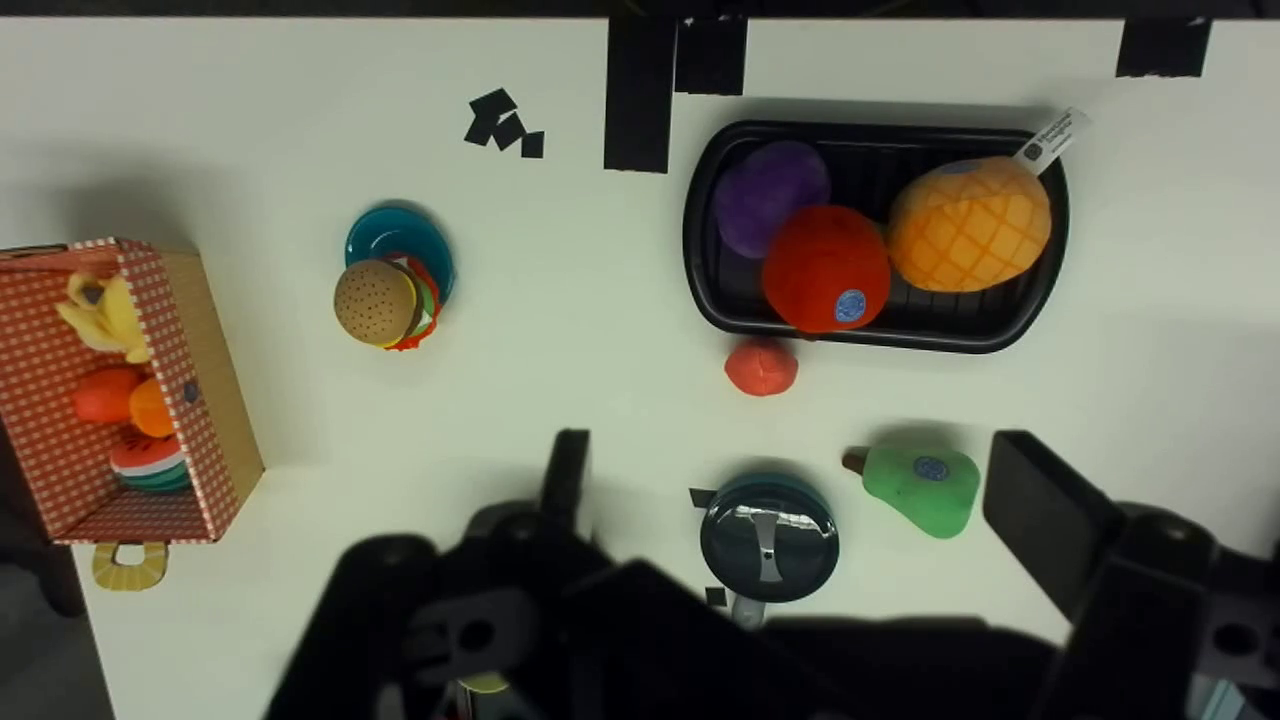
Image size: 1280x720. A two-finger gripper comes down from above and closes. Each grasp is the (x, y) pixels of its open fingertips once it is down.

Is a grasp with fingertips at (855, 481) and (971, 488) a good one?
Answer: Yes

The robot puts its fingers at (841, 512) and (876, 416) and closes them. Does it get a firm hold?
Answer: No

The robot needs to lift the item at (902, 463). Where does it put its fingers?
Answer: [[912, 534], [923, 431]]

